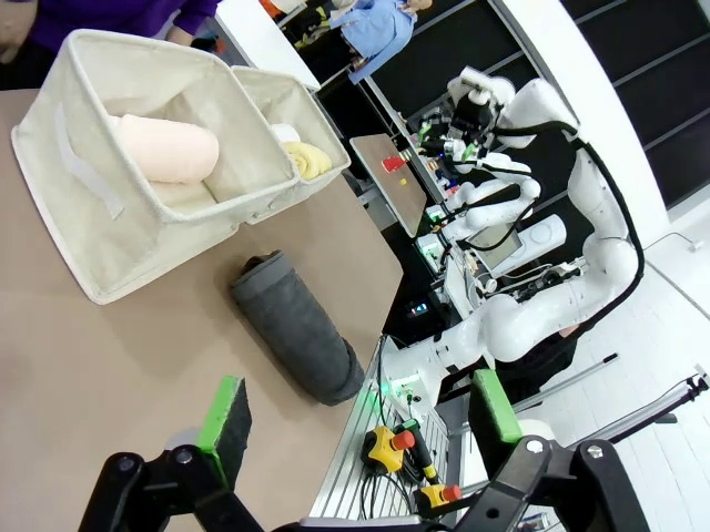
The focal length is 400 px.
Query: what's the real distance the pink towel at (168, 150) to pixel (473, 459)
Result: 1.20 m
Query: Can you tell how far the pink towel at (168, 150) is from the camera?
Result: 0.41 m
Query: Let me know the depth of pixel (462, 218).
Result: 2.05 m
